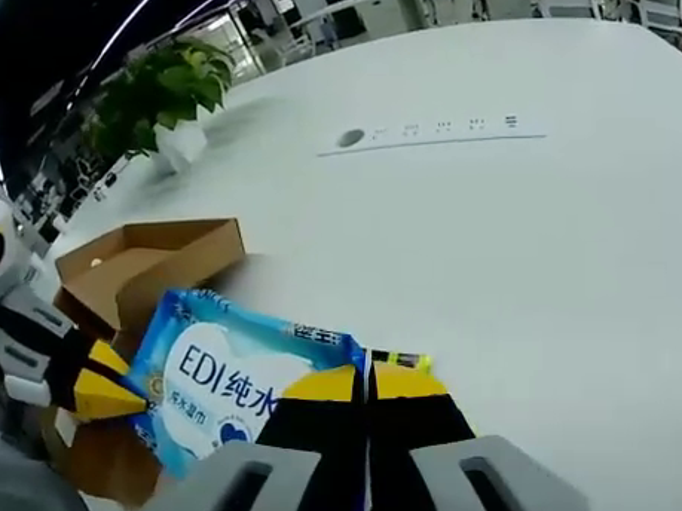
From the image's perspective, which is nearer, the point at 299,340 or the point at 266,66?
the point at 299,340

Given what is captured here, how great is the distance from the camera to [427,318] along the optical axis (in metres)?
0.21

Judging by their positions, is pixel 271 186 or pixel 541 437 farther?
pixel 271 186

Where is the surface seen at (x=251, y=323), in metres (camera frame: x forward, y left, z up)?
(0.150, 0.044, -0.034)

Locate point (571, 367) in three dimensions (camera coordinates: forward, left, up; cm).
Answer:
(14.3, -13.6, -7.2)

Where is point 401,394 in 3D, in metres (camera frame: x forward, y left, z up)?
(0.089, -0.018, -0.043)

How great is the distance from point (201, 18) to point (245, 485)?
6881 mm

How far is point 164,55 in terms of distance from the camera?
46.7 centimetres

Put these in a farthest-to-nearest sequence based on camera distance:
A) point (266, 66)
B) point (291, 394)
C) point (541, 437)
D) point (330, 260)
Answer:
point (266, 66) → point (330, 260) → point (541, 437) → point (291, 394)

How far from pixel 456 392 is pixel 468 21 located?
2.71 metres

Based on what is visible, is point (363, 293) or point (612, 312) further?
point (363, 293)

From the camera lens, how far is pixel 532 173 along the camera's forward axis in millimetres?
244

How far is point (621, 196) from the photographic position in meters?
0.18

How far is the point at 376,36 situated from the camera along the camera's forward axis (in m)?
2.46

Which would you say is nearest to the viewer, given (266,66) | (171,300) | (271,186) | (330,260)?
(171,300)

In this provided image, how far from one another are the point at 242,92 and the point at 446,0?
2.03 m

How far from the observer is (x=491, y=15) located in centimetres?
182.7

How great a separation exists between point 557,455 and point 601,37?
747 millimetres

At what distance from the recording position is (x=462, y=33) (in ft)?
1.86

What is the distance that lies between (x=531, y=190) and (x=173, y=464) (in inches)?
12.94

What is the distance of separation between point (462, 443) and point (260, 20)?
635.8 cm

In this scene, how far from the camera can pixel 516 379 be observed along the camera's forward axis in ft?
0.51

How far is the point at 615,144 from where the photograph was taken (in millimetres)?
215
